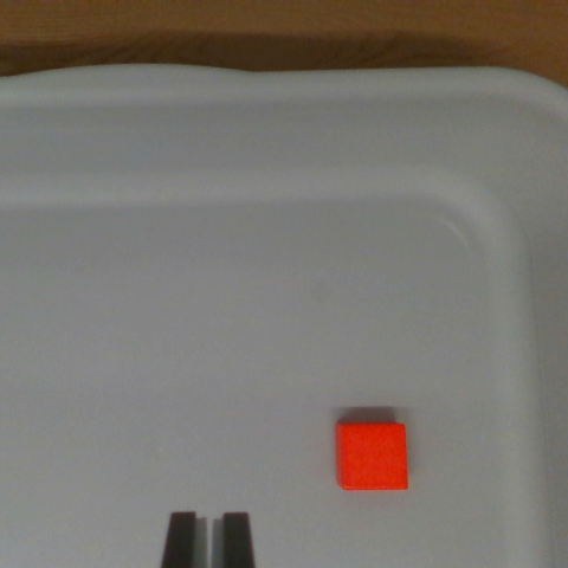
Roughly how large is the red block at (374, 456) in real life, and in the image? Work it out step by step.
True size ≈ 4.7 cm
Edge pixels: (337, 456), (406, 456)
Apparent size = 406 - 337 = 69 px
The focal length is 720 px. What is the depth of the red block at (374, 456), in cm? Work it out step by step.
Depth = focal length · true size / apparent size = 720 · 4.7 / 69 = 49.0 cm
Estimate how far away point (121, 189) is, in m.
0.523
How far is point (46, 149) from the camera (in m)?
0.483
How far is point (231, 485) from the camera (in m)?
0.511
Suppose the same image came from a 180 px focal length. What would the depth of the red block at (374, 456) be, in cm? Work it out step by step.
Depth = focal length · true size / apparent size = 180 · 4.7 / 69 = 12.3 cm
